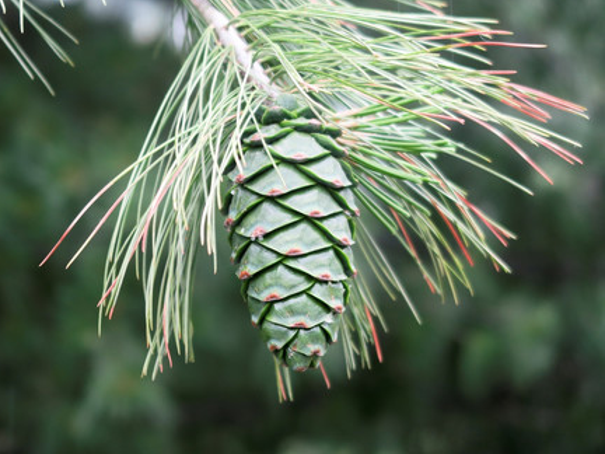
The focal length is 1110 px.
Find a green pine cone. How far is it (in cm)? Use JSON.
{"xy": [293, 231], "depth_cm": 44.8}
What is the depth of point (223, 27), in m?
0.498
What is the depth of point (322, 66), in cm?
48.0
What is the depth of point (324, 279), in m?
0.446
